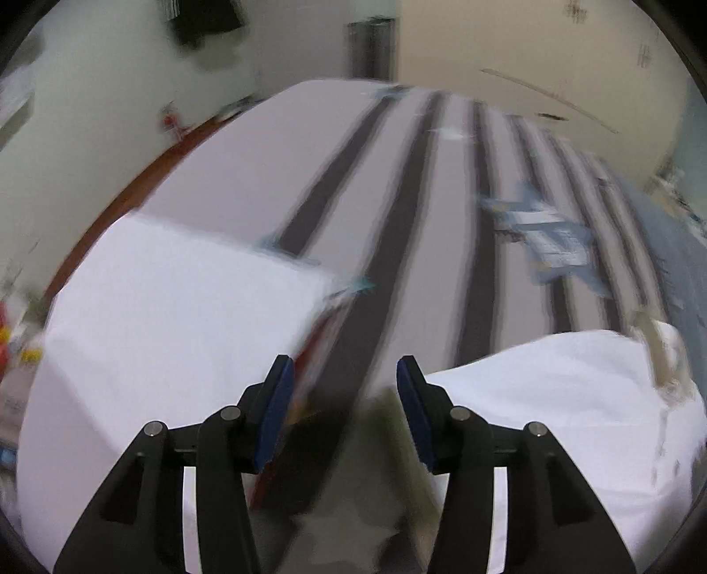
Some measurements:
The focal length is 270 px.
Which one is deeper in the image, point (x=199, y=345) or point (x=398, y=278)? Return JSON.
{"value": "point (x=398, y=278)"}

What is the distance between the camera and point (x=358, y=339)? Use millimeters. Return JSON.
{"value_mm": 218}

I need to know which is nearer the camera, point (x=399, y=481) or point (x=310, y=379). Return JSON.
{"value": "point (x=399, y=481)"}

